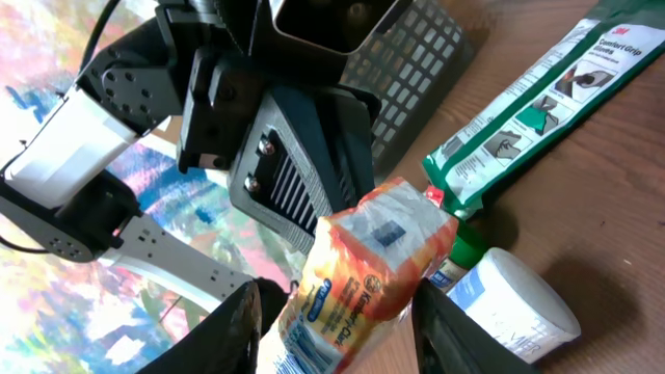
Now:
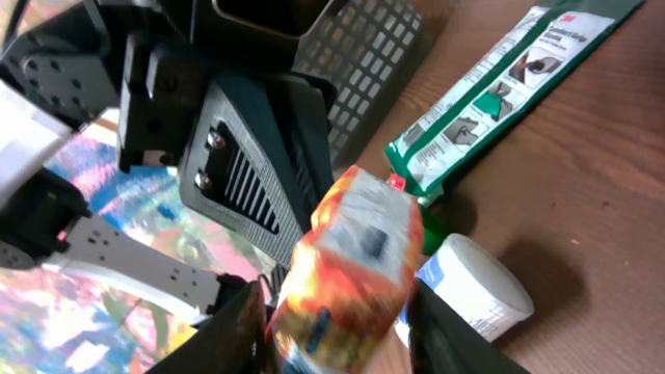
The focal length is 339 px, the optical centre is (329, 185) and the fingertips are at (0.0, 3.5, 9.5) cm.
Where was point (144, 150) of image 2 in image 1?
[201, 153]
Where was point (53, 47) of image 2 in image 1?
[128, 60]
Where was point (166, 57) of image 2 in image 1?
[228, 70]
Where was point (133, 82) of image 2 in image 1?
[197, 91]
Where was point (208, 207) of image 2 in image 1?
[255, 209]
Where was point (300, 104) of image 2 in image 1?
[346, 116]
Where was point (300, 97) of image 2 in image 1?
[346, 109]
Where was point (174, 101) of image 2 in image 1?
[231, 109]
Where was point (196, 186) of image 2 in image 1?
[245, 189]
